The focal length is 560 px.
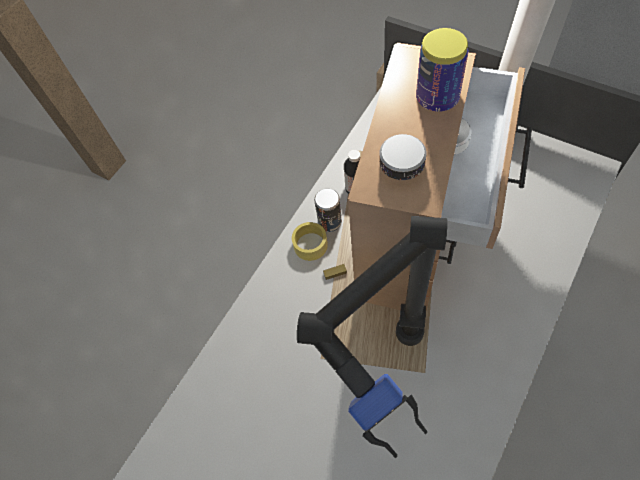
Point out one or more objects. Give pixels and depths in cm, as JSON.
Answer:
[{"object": "can", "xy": [328, 209], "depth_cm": 142.2}]

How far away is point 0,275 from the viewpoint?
8.571ft

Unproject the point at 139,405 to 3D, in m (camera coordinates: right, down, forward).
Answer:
(-0.733, 0.672, 2.262)

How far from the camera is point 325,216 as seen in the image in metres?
1.451

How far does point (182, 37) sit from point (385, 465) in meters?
2.838

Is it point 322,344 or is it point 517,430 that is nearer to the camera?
point 322,344

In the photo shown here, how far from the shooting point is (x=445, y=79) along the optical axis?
1.013 meters

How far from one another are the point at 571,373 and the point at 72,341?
81.72 inches

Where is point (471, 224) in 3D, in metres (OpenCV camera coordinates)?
(0.271, -0.028, 0.996)

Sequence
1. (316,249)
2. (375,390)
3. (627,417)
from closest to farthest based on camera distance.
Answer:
(375,390), (316,249), (627,417)

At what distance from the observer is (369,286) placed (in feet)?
2.930

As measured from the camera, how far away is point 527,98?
5.072ft

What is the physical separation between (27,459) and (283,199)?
4.995 feet

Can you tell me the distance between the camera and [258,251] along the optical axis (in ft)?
8.394

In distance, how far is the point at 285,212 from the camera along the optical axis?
2.648m

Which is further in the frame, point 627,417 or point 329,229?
point 627,417

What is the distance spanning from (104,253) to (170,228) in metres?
0.325

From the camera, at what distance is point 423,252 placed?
89.5cm
